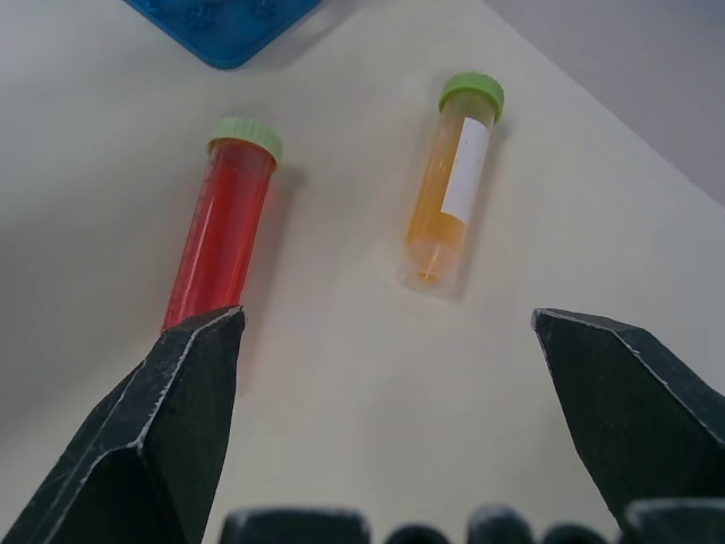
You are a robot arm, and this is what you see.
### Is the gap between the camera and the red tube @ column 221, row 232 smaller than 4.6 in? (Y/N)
N

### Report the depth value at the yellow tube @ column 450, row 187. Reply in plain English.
The yellow tube @ column 450, row 187 sits about 9.0 in away.

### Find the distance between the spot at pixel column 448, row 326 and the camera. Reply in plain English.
Close to 9.0 in.

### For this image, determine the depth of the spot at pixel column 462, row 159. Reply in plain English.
Its depth is about 9.3 in.

